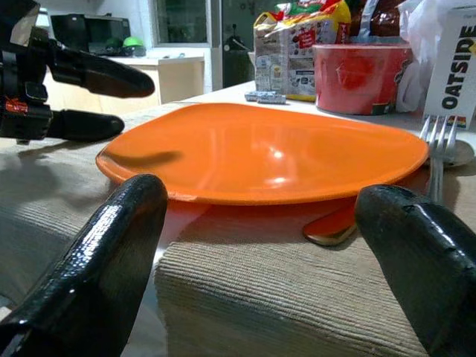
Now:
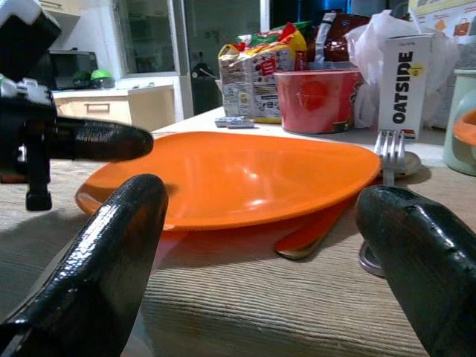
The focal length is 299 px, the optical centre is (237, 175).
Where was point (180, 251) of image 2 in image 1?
[200, 224]
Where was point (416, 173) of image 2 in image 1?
[467, 165]
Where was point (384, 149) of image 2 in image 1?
[431, 135]
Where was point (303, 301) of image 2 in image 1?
[332, 293]
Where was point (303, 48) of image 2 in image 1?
[346, 20]
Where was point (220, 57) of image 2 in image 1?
[256, 27]
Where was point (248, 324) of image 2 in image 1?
[268, 312]
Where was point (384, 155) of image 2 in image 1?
[430, 142]
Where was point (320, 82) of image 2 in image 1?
[363, 58]
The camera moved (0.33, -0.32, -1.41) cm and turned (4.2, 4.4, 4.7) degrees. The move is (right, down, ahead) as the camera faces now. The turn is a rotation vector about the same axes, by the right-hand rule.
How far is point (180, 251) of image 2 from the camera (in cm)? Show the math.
Same point in image 1: (200, 224)
Lens distortion: small
With the camera's turn undone = (200, 224) rotated by (-4.2, -4.4, -4.7) degrees = (181, 251)
Disparity in x = 181 − 180 = 1 px, too small to triangulate
Estimated depth ≈ 15.7 cm
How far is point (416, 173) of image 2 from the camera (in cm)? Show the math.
Same point in image 1: (467, 165)
Lens distortion: small
With the camera's turn undone = (467, 165) rotated by (-4.2, -4.4, -4.7) degrees = (431, 170)
Disparity in x = 431 − 416 = 15 px
Pixels from centre = 431 − 237 = 194 px
Depth = (focal length × move right − pixels from centre × move ahead) ÷ disparity = (299 × 0.33 − 194 × (-1.41)) ÷ 15 = (98.67 − (-273.54)) ÷ 15 = 372.21 ÷ 15 = 24.8 cm
